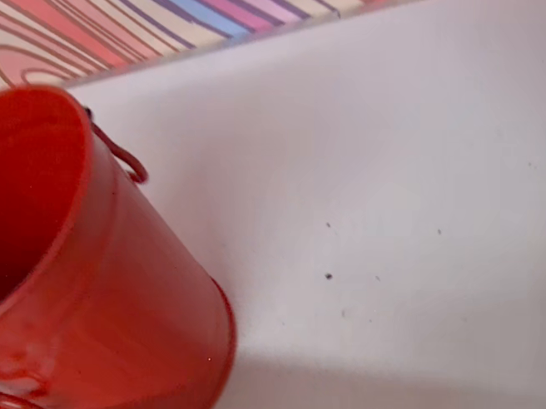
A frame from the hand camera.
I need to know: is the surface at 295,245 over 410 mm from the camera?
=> no
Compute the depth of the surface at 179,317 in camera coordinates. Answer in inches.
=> about 8.4 in
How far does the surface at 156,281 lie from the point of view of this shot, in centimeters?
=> about 20.0 cm
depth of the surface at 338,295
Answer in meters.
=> about 0.252 m
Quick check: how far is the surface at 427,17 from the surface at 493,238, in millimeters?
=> about 142 mm
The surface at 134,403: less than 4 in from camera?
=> no
